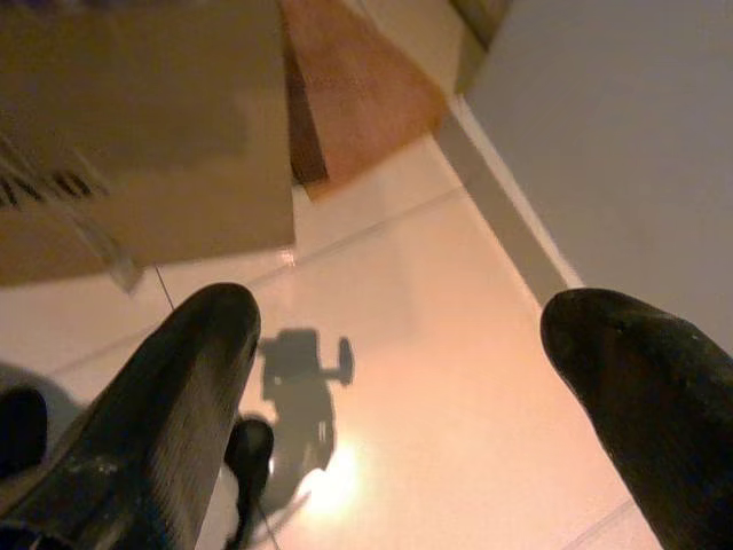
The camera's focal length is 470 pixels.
the point at (24, 401) vs the point at (452, 55) farther = The point at (452, 55)
spatial distance the floor at (435, 401) to the point at (175, 332) = 62.8 cm
direct distance the point at (452, 55)–the point at (384, 433) = 66.2 cm
the point at (75, 213) vs the floor at (435, 401) farther = The floor at (435, 401)
